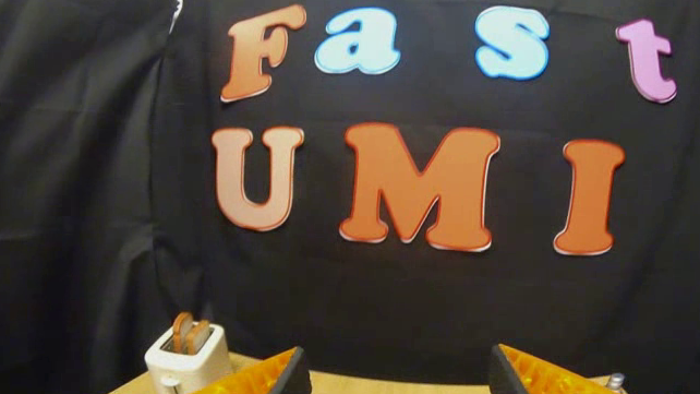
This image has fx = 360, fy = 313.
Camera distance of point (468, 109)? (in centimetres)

79.5 centimetres.

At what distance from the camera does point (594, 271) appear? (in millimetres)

700 millimetres.

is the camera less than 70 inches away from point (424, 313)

Yes.

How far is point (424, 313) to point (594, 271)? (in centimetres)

44.3 centimetres.

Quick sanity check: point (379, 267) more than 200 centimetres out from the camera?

No.

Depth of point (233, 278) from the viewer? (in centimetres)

101.3 centimetres.

